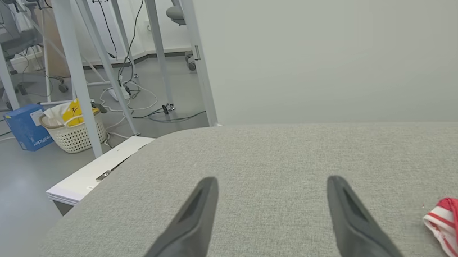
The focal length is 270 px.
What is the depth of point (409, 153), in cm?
34.6
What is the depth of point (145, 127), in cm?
157.6
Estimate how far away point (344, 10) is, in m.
0.57
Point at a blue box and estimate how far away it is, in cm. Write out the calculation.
Pixel: (33, 137)
Edge pixels: (20, 107), (40, 147)
Apparent size = √((40 − 20)² + (147 − 107)²) = 45 px
Physical size ≈ 23.2 cm
Distance from the camera = focal length × physical size ÷ apparent size = 270 × 23.2 ÷ 45 = 139.2 cm
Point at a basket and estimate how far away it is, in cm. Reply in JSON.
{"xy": [71, 137], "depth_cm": 132.8}
